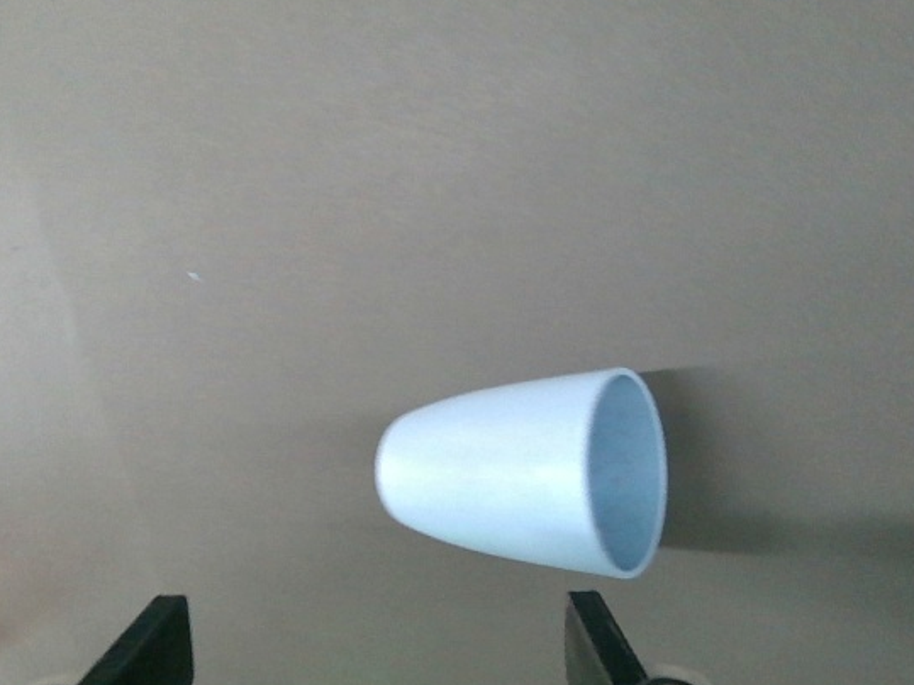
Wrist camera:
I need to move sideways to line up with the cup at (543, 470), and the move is 5.1cm right.
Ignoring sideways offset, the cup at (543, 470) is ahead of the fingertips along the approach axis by 6.3cm.
